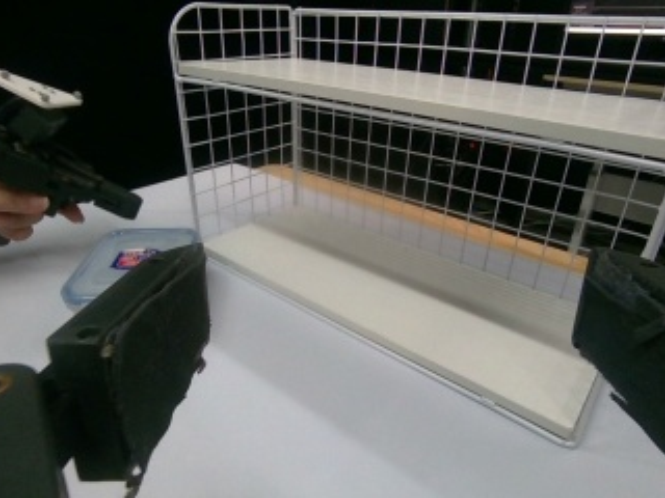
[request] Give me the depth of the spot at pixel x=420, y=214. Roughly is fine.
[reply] 0.60 metres
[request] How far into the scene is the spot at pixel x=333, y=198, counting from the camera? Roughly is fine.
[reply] 0.62 metres
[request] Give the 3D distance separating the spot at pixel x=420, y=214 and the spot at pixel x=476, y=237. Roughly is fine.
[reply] 0.09 metres
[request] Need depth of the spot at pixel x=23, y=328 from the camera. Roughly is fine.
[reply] 0.39 metres
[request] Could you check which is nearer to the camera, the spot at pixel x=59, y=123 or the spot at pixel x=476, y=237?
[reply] the spot at pixel x=59, y=123
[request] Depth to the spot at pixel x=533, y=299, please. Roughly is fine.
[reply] 0.41 metres
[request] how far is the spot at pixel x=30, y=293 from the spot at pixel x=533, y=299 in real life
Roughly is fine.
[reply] 0.47 metres
